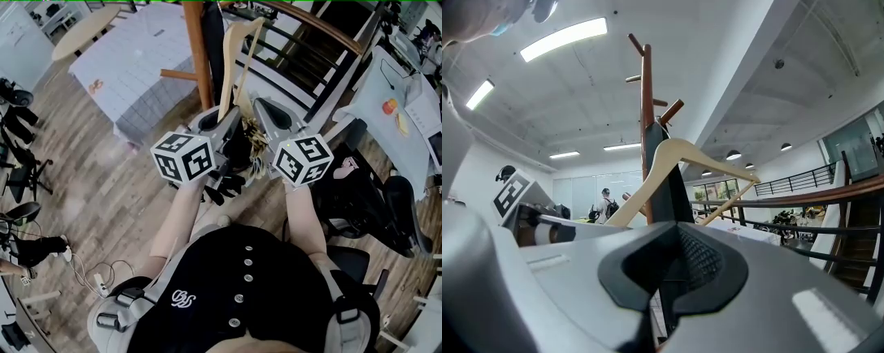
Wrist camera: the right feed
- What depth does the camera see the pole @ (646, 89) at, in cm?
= 27.3
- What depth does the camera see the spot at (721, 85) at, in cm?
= 106.5
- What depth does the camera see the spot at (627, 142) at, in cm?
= 479.6
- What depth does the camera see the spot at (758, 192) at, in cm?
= 585.1
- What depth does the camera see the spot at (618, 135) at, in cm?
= 427.6
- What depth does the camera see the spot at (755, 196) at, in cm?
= 603.9
